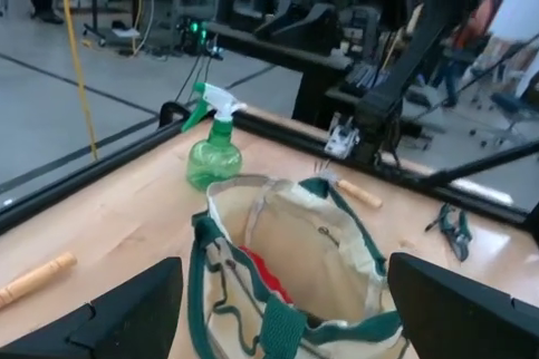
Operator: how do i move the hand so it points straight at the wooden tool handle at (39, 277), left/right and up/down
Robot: Left 21.8 centimeters and down 13.3 centimeters.
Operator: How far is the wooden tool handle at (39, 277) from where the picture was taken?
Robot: Approx. 35.5 centimeters.
